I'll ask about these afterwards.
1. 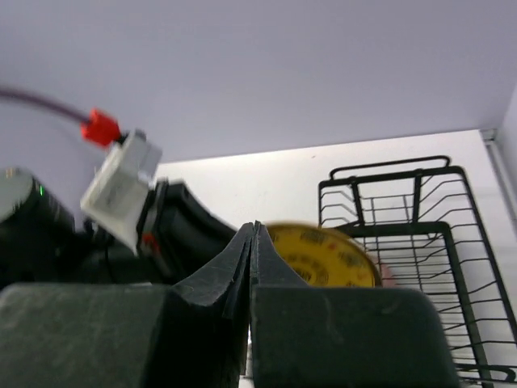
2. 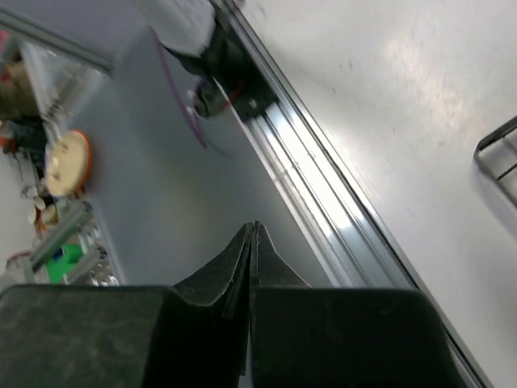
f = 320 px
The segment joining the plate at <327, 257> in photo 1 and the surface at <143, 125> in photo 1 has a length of 0.789 m.
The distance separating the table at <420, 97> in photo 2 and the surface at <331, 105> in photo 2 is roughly 0.116 m.
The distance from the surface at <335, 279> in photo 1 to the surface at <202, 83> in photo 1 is 0.625 m.
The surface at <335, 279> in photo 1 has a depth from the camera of 0.282 m.
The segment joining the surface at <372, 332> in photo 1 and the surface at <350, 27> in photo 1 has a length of 0.683 m.
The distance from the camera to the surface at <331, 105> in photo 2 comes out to 0.454 m.
